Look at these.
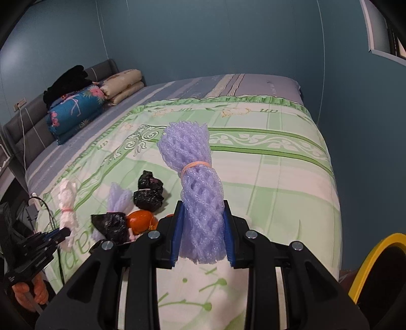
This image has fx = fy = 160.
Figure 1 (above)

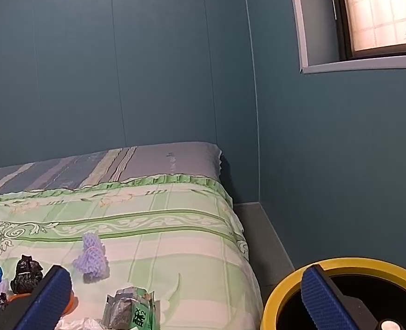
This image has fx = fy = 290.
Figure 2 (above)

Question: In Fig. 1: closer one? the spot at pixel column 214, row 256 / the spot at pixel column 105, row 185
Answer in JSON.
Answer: {"estimate": "spot at pixel column 214, row 256"}

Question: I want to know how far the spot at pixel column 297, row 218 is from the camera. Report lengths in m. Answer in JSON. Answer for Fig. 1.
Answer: {"estimate_m": 0.209}

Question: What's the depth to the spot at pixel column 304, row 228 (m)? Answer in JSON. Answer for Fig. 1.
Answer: {"estimate_m": 0.193}

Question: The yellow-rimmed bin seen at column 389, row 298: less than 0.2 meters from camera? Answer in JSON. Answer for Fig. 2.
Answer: {"estimate": false}

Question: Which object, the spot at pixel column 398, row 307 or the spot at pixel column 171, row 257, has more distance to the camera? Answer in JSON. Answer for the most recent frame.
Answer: {"estimate": "spot at pixel column 171, row 257"}

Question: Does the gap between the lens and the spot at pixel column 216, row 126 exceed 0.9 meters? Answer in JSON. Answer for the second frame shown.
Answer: {"estimate": true}

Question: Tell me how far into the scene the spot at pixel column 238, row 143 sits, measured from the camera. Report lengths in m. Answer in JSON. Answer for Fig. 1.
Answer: {"estimate_m": 0.395}

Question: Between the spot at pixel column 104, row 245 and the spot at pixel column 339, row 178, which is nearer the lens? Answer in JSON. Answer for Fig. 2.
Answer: {"estimate": "spot at pixel column 104, row 245"}

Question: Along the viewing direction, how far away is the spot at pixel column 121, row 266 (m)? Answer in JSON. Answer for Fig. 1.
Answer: {"estimate_m": 0.059}

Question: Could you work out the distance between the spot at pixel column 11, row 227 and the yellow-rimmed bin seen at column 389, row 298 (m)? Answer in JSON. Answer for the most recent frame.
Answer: {"estimate_m": 0.940}

